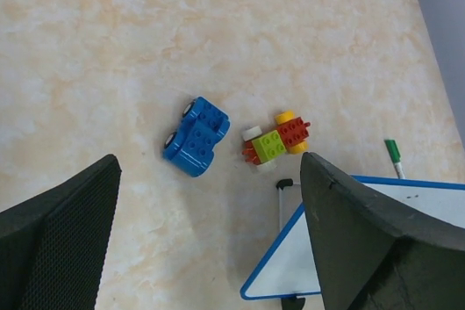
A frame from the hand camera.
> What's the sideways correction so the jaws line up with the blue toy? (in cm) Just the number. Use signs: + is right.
-0.7
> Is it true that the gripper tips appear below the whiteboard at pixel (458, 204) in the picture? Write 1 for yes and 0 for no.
0
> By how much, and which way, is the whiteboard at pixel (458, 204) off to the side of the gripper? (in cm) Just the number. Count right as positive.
29.5
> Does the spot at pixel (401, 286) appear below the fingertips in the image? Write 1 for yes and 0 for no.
1
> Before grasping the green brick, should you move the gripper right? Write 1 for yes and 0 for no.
1
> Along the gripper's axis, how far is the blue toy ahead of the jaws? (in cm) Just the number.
22.2
